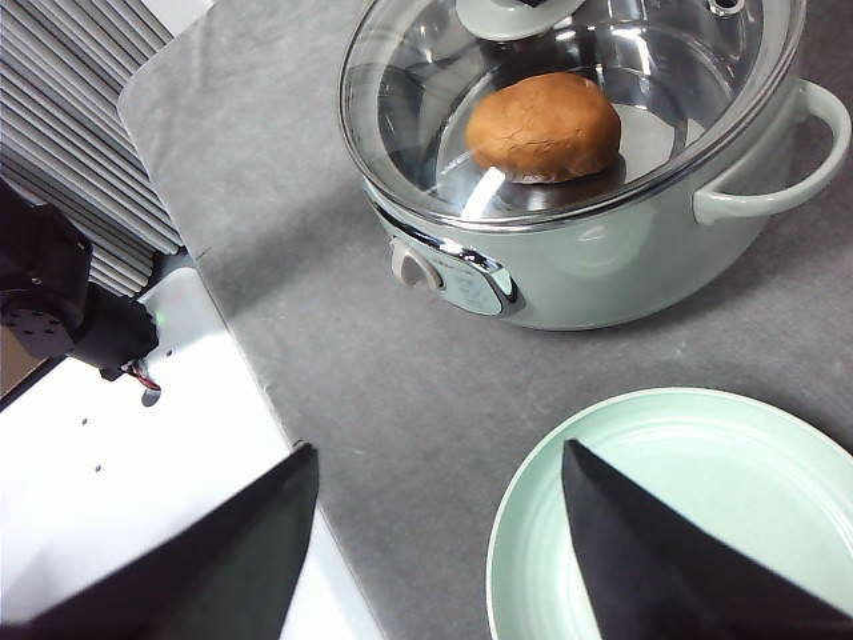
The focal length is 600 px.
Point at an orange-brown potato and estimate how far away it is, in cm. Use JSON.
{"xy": [545, 127], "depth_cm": 34.2}
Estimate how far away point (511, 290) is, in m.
0.326
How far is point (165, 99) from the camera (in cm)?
69.2
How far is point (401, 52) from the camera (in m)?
0.397
